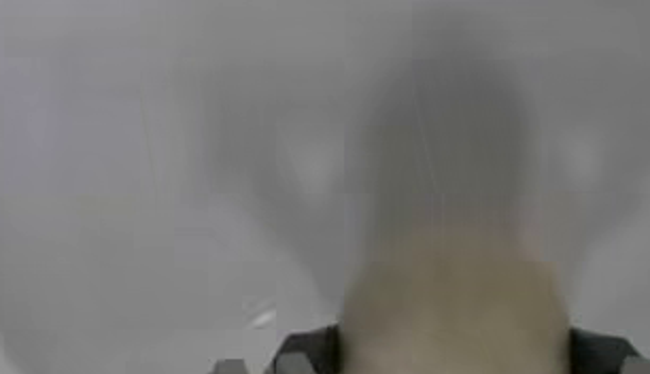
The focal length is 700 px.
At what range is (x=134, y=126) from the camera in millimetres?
265

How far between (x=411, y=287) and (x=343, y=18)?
106mm

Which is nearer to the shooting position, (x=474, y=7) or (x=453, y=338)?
(x=453, y=338)

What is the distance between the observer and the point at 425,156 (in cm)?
26.1

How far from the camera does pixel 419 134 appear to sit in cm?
26.1

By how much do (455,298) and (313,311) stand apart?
0.233ft

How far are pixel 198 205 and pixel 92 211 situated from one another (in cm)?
3.8

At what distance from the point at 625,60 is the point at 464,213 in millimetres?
86

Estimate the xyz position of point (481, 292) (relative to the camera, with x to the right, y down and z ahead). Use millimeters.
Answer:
(49, 32, 211)

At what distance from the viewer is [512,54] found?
25.8 cm

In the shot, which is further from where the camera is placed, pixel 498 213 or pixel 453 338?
pixel 498 213

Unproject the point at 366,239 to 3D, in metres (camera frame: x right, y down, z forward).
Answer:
(0.016, 0.020, 0.263)

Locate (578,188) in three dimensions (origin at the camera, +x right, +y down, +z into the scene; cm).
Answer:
(9.9, 0.0, 25.9)

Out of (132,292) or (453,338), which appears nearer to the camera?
(453,338)

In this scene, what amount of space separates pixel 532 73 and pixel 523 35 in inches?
0.59

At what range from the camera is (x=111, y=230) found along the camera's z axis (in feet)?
0.876

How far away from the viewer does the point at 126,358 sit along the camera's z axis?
26.8 cm

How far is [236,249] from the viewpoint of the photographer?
26.6cm

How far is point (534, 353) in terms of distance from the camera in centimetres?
20.6

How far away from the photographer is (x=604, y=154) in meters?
0.258

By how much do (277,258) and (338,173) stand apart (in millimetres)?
39
